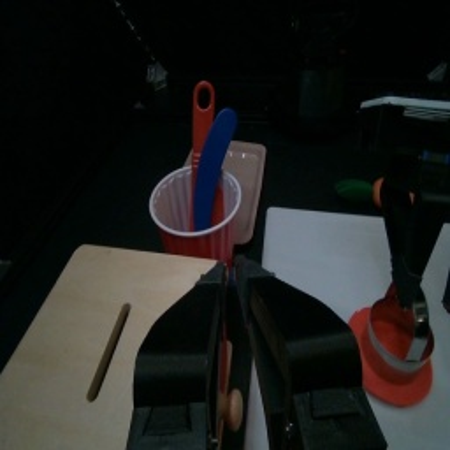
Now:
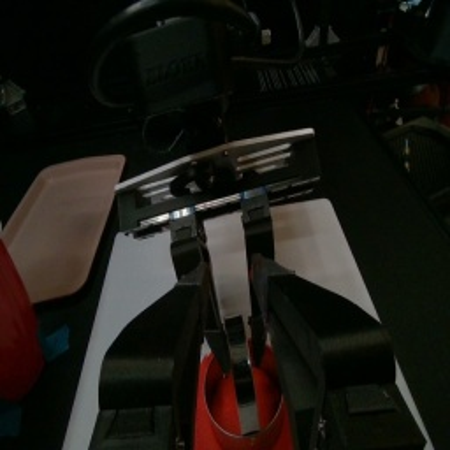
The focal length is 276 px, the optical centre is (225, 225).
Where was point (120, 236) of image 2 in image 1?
[273, 210]
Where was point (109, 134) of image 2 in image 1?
[244, 124]
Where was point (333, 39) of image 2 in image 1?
out of view
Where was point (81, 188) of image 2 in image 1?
[230, 165]
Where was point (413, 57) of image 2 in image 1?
out of view
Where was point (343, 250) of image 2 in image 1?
out of view
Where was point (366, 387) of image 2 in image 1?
on the gripper
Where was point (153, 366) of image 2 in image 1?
on the gripper
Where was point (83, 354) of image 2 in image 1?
hidden
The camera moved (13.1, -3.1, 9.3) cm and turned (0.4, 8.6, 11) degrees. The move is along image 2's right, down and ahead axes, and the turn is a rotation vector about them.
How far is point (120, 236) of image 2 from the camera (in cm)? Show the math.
Same point in image 1: (273, 210)
Lens distortion: small
Corrected for the turn = (273, 210) rotated by (-0.4, -8.6, -11) degrees = (228, 207)
Parallax in x = 228 - 120 = 108 px
Pixels from centre = 228 - 225 = 3 px
Depth = (focal length * move right - pixels from centre * move ahead) / parallax = (276 * 13.1 - 3 * 9.3) / 108 = (3615.6 - 27.9) / 108 = 3587.7 / 108 = 33.2 cm
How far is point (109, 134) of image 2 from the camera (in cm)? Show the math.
Same point in image 1: (244, 124)
Lens distortion: small, but non-square pixels can throw off triangulation
Depth by eye ≈ 49.7 cm
